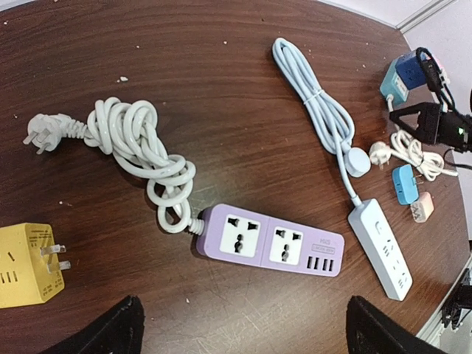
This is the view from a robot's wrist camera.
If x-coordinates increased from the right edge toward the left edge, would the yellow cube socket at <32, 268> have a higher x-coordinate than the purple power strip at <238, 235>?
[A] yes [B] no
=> A
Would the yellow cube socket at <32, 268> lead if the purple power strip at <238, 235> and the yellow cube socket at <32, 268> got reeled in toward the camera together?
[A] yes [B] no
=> A
